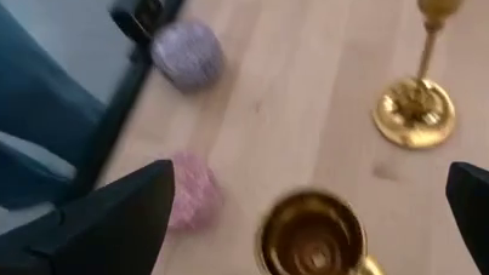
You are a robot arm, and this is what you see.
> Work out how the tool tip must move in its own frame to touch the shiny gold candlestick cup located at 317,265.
0.7 centimetres right, 7.3 centimetres down and 4.7 centimetres forward
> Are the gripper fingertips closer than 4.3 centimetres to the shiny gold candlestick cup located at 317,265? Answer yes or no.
No
